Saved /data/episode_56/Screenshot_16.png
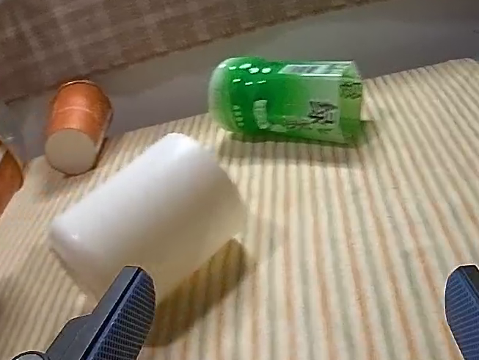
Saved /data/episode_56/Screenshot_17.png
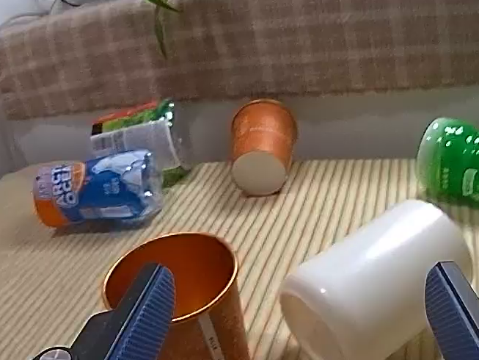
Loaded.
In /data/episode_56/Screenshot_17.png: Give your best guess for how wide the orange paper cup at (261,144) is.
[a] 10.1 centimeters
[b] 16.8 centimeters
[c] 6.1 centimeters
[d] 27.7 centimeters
[c] 6.1 centimeters
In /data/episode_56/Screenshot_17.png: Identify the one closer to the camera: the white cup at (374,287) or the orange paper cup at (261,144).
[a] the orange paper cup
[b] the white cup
[b] the white cup
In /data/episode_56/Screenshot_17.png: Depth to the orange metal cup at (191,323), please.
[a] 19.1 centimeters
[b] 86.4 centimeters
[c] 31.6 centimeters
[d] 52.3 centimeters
[a] 19.1 centimeters
